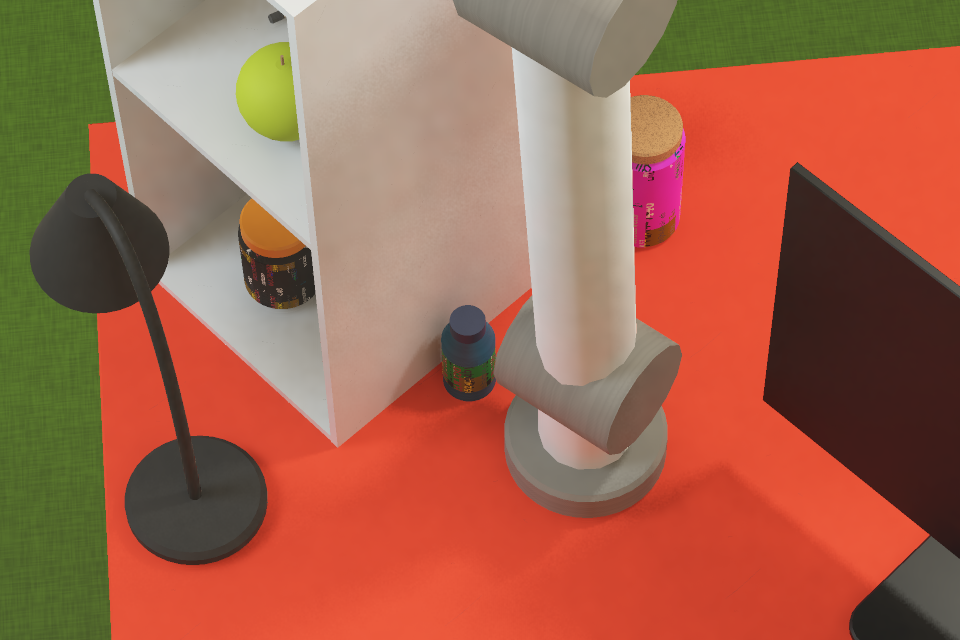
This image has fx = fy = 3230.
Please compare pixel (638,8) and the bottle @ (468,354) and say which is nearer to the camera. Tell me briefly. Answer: pixel (638,8)
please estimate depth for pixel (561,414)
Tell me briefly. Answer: I'd say 8.4 feet.
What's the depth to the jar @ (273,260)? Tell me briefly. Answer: The depth is 8.9 feet.
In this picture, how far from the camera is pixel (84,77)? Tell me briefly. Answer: 12.7 feet or so.
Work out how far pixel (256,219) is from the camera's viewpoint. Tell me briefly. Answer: Roughly 8.9 feet.
